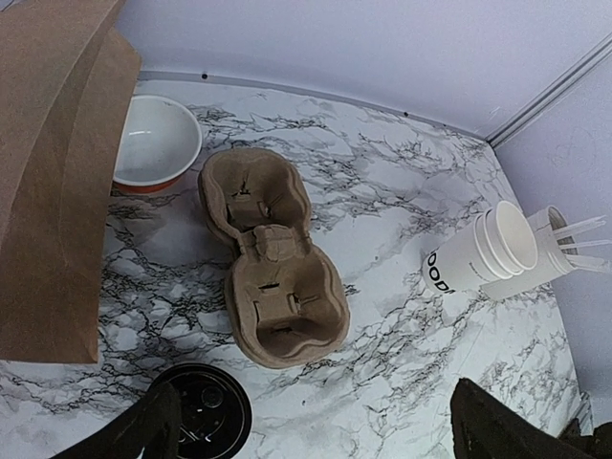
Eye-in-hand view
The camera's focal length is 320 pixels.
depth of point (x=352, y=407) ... 31cm
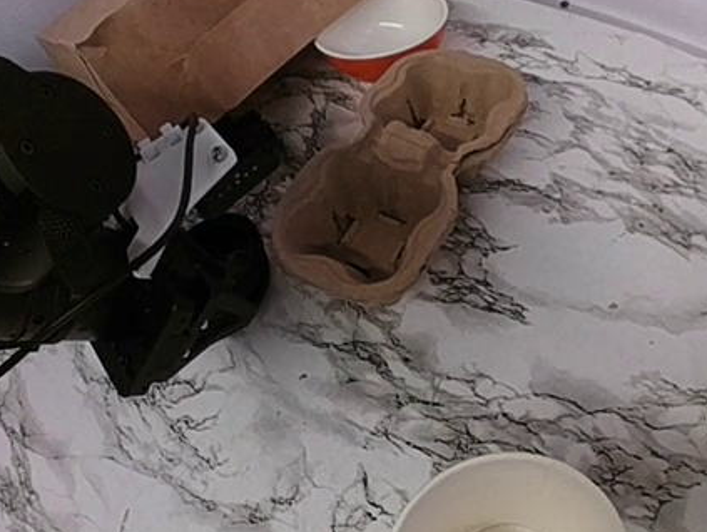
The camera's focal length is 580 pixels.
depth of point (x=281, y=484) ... 32cm
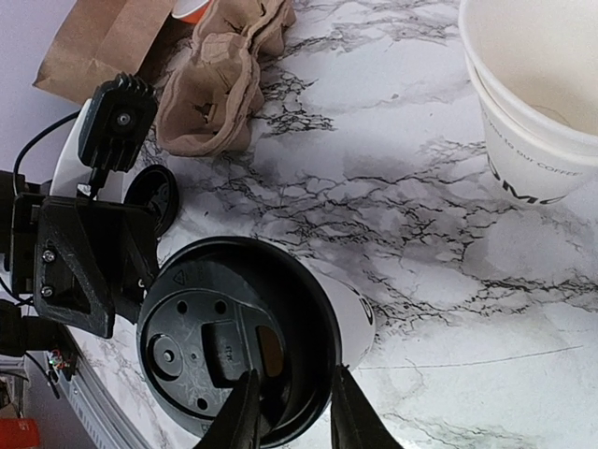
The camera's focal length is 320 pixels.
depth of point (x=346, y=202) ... 23cm
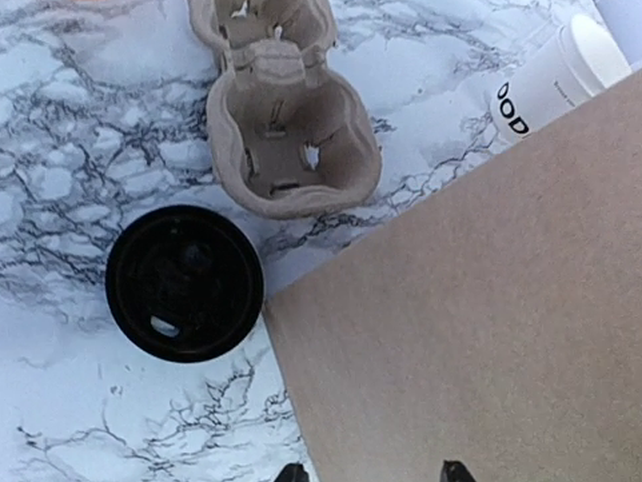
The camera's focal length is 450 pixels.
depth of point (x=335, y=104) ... 29cm
